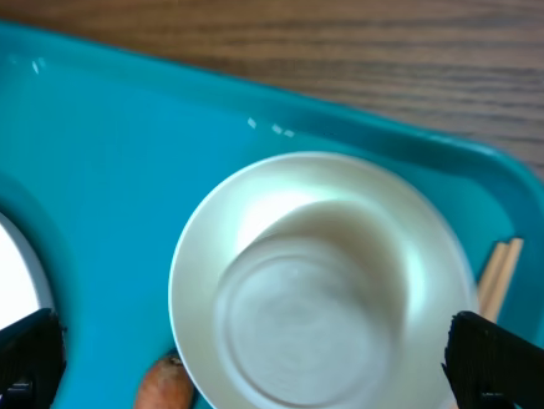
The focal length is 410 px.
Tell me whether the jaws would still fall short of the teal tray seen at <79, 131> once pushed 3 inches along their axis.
yes
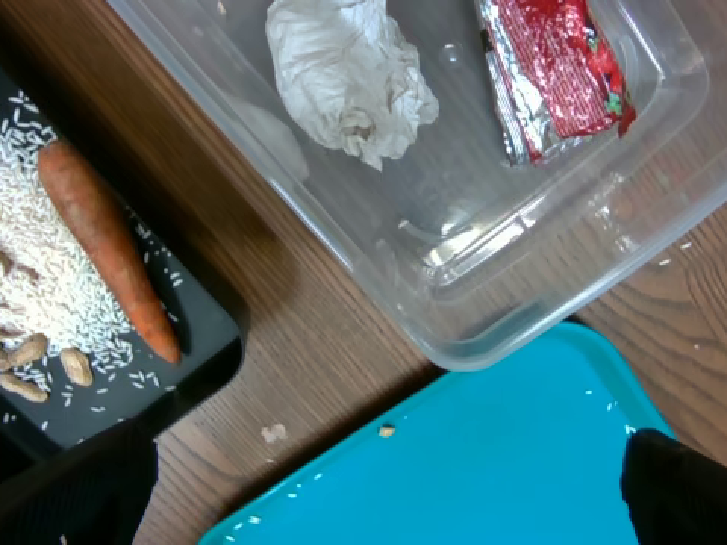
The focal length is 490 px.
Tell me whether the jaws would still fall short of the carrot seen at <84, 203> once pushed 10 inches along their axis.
no
